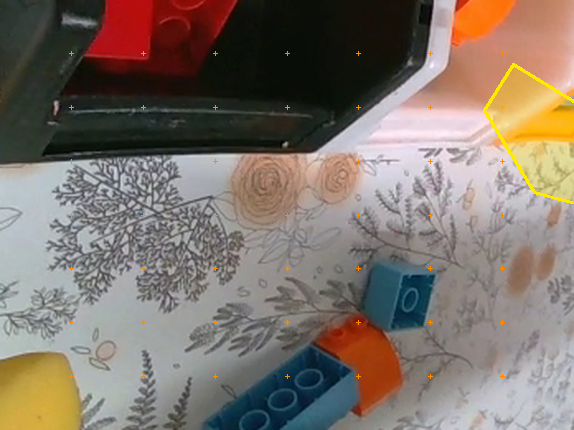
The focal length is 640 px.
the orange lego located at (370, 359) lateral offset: left 0.006 metres
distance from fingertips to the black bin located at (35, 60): 0.098 metres
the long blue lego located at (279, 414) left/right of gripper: left
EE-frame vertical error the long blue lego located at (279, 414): down 0.156 metres
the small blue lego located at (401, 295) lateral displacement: right 0.009 metres
